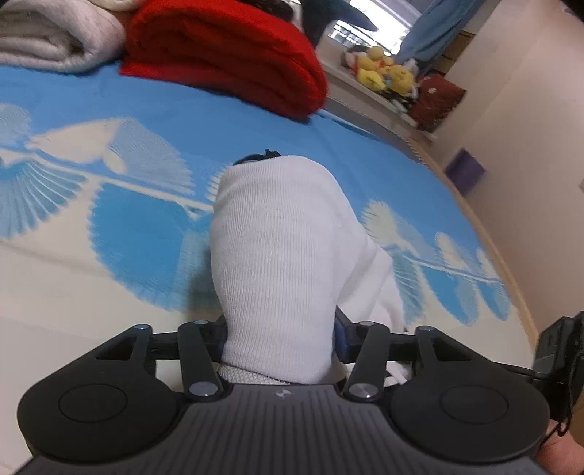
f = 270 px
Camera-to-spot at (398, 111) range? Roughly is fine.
The spot at (398, 111) lies at roughly 1.28 m from the camera.
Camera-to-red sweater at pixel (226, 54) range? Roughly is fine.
The red sweater at pixel (226, 54) lies at roughly 0.54 m from the camera.
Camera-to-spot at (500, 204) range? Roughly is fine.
The spot at (500, 204) lies at roughly 1.16 m from the camera.
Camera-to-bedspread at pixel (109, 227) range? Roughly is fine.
The bedspread at pixel (109, 227) lies at roughly 0.27 m from the camera.
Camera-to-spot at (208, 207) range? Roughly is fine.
The spot at (208, 207) lies at roughly 0.37 m from the camera.
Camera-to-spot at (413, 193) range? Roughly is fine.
The spot at (413, 193) lies at roughly 0.83 m from the camera.
